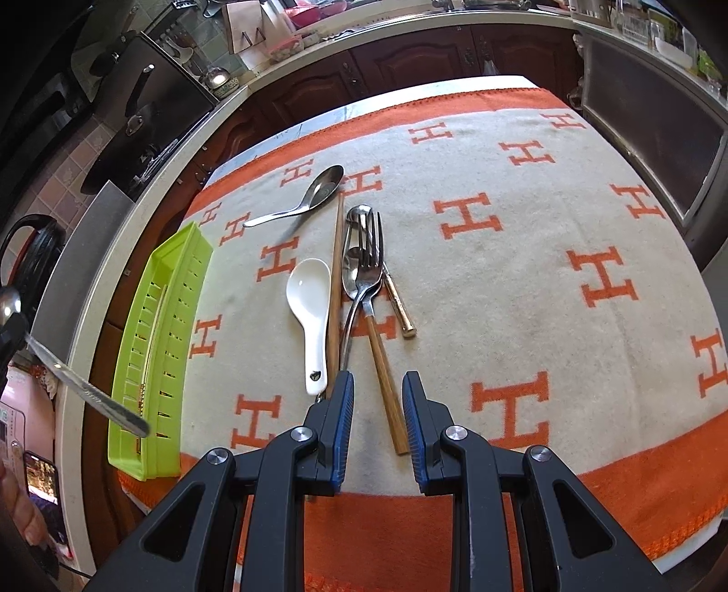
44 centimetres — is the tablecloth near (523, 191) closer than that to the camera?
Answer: yep
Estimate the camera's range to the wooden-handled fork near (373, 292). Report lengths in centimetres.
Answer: 19.9 centimetres
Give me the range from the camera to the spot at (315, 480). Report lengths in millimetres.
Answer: 63 millimetres
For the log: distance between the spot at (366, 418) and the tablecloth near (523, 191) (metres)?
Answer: 0.215 metres
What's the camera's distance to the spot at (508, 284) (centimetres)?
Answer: 16.9 centimetres
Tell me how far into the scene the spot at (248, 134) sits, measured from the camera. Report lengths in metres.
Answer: 0.678 metres
